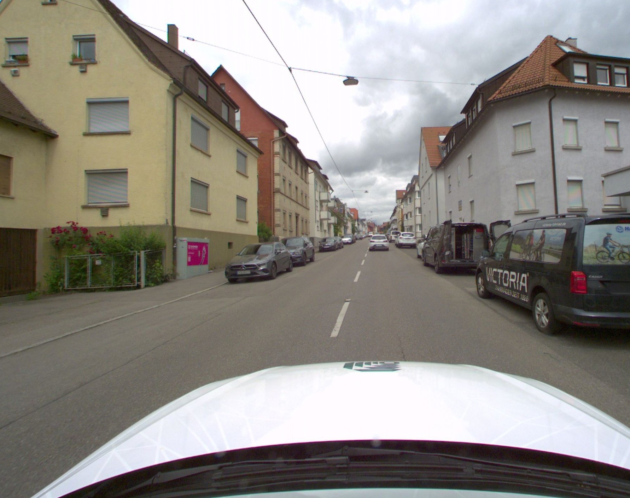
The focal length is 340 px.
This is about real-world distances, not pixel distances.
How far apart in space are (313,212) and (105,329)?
41.1 metres

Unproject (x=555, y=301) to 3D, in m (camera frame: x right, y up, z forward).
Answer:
(3.54, -0.77, 4.59)

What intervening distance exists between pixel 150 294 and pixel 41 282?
21.0ft

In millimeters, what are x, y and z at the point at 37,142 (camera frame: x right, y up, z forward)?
(-10707, 4184, 15192)

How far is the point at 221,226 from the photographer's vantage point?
63.6ft

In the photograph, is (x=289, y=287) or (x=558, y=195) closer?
(x=289, y=287)

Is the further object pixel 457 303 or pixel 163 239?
pixel 163 239

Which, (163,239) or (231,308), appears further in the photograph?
(163,239)

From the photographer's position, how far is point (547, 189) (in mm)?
14634

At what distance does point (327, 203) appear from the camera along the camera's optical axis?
195 feet

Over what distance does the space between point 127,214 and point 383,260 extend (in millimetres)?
12134

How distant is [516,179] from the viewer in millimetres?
15688

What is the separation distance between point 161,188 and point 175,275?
344 cm

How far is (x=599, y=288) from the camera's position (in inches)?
161

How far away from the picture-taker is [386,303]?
7.49 m

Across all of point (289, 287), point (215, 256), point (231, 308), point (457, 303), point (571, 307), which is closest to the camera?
point (571, 307)

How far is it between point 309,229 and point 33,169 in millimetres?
29904

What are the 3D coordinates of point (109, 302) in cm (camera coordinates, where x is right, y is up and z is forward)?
(-560, -146, 1070)

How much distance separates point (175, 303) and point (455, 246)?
30.9ft

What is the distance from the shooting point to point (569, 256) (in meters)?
4.32

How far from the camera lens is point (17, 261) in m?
14.5

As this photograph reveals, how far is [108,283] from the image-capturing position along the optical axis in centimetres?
1386

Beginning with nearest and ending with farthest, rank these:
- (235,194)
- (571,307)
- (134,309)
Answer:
(571,307)
(134,309)
(235,194)
